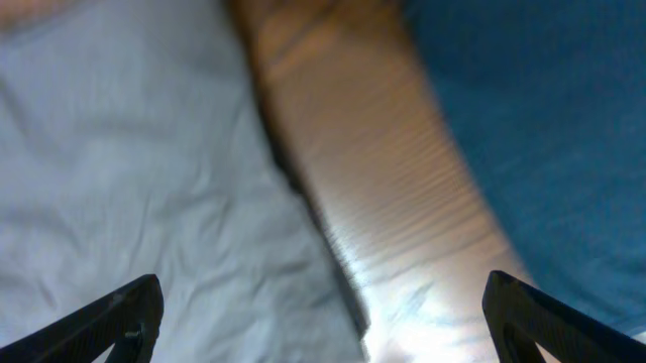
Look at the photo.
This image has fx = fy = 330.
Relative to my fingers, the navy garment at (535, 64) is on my right.
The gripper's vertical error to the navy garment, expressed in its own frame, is 0.05 m up.
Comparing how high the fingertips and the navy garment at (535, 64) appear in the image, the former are lower.
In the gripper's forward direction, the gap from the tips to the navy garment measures 0.13 m.
